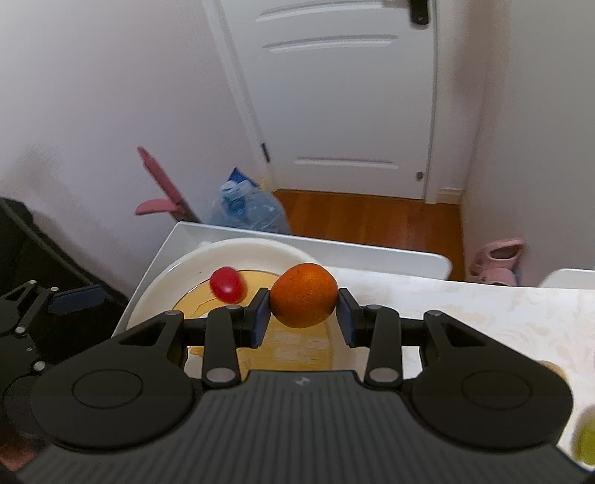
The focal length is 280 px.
To fit around the orange, the fingers should spread 3 centimetres.
The real-world width of the red fruit is close to 3 centimetres.
Measured from the camera, the farther of the red fruit and the orange is the red fruit.
